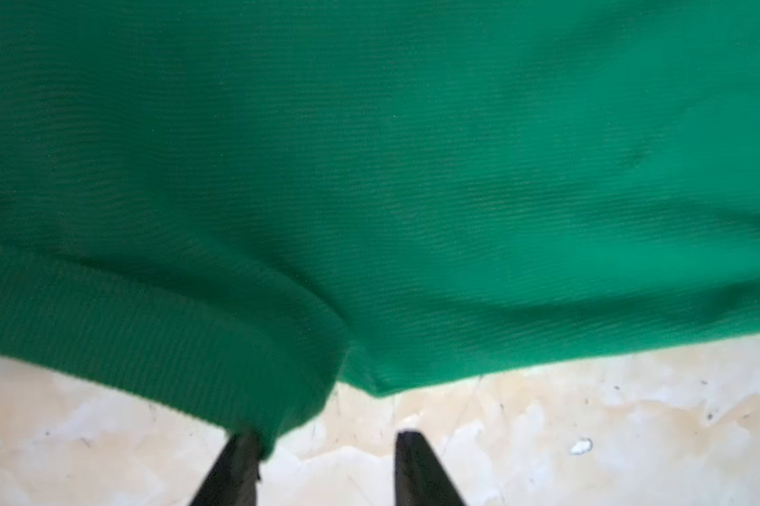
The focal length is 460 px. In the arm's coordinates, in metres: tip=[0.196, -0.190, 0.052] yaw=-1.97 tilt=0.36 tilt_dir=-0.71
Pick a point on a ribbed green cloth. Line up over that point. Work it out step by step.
Ribbed green cloth: pixel (219, 106)
Going straight down, the gripper lands at: (305, 370)
Offset right in the image ≈ -0.022 m
Offset up in the image ≈ 0.071 m
Image right, in the arm's axes = (cos(yaw), sin(yaw)) = (cos(-1.97), sin(-1.97)) = (-0.389, -0.921)
Image up, in the arm's axes = (-sin(yaw), cos(yaw)) = (0.921, -0.389)
Move = offset right × image right + offset up × image up = -0.022 × (-0.389, -0.921) + 0.071 × (0.921, -0.389) = (0.074, -0.007) m
Goal = tip + move = (0.196, -0.190) + (0.074, -0.007) = (0.270, -0.197) m
Length of the move = √(0.074² + (-0.007)²) = 0.074 m
Lined up before the move (within 0.02 m)? 0.074 ≥ 0.02, so no
